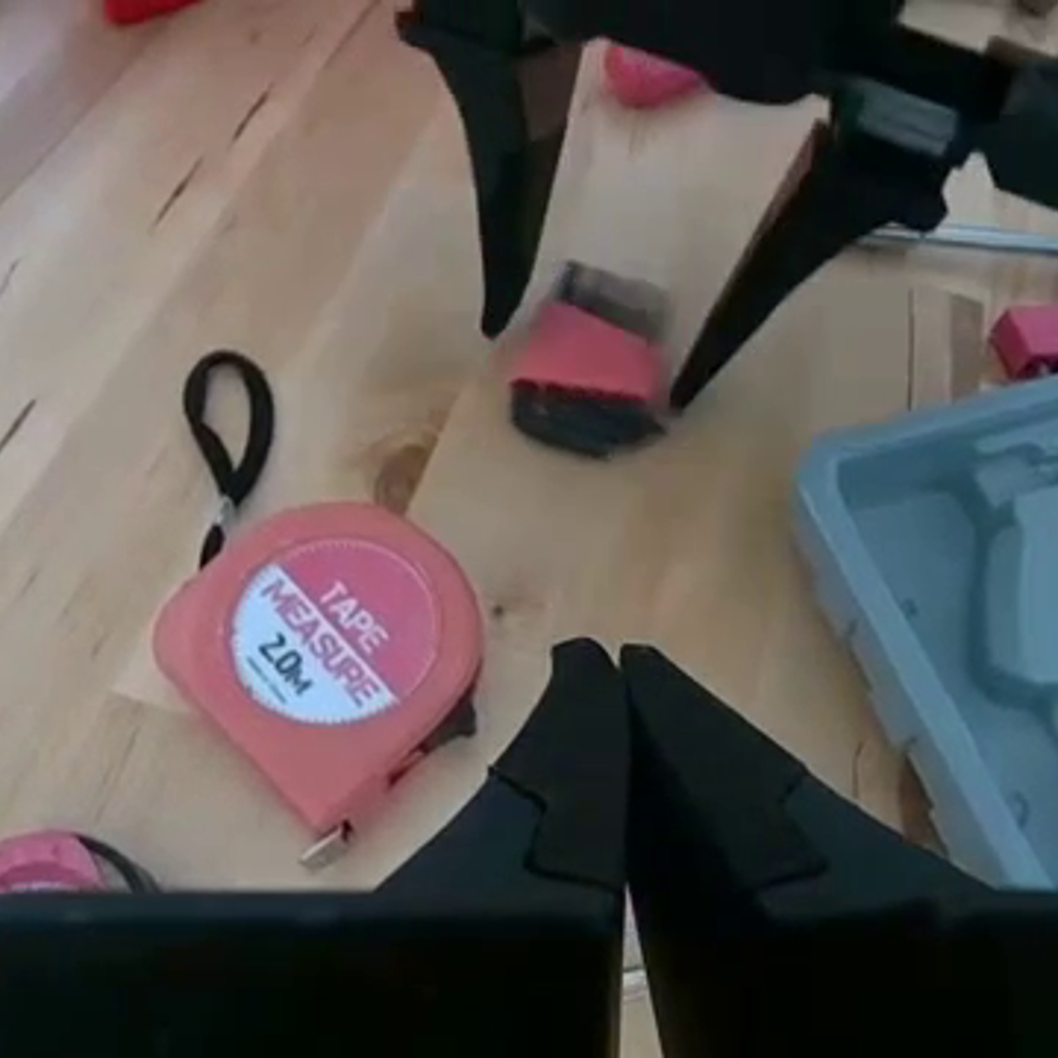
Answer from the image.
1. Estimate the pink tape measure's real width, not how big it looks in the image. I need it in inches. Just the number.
2.2
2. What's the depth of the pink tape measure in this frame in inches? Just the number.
7.3
